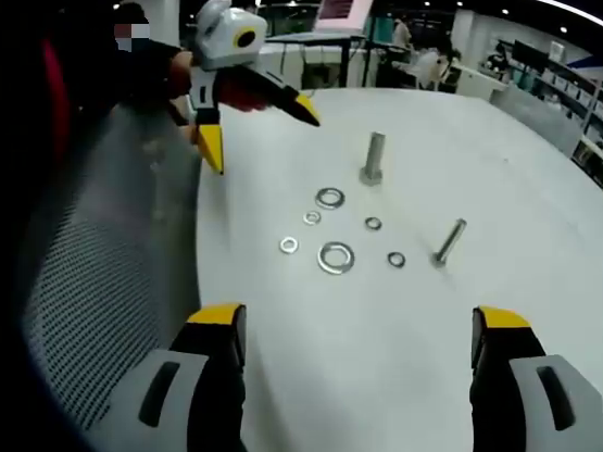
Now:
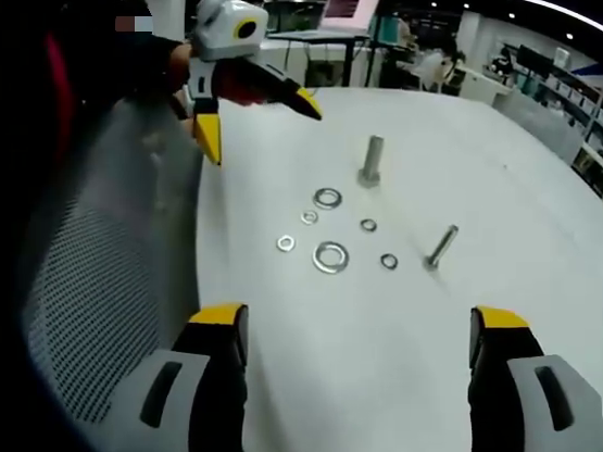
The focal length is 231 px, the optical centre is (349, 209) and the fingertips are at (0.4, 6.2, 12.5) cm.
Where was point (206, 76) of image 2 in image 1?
[208, 86]
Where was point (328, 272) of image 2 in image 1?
[333, 273]
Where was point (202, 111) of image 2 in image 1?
[204, 122]
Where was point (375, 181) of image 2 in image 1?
[377, 179]
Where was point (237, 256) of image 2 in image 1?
[240, 260]
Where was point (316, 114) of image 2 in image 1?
[314, 121]
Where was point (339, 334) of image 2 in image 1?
[347, 336]
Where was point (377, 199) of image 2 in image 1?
[380, 197]
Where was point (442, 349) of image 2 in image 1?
[452, 347]
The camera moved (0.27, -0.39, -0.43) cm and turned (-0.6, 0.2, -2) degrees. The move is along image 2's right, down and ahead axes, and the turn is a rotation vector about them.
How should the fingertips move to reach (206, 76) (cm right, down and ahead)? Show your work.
Match in image 1: (208, 86)
Lens distortion: too large to triangulate
Depth ≈ 16.8 cm
Right of the camera ≈ -14.1 cm
Down from the camera ≈ -13.2 cm
From the fingertips = (right, down, depth) − fingertips = (-14.1, -13.2, 16.8) − (0.4, 6.2, 12.5) = (-14.5, -19.4, 4.3) cm
Between the fingers? no
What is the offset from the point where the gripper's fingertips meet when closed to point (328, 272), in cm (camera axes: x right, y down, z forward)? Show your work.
Match in image 1: (333, 273)
Lens distortion: small
Without the rotation = (333, 273) rotated by (0.6, -0.2, 2) degrees = (330, 270)
Parallax in x = 330 − 328 = 2 px, too small to triangulate
Depth ≈ 21.2 cm
Right of the camera = (x − centre x) × depth / focal length = (328 − 349) × 21.2 / 231 = -1.9 cm
Down from the camera = (y − centre y) × depth / focal length = (272 − 209) × 21.2 / 231 = 5.8 cm
From the fingertips = (right, down, depth) − fingertips = (-1.9, 5.8, 21.2) − (0.4, 6.2, 12.5) = (-2.3, -0.4, 8.7) cm
Between the fingers? no
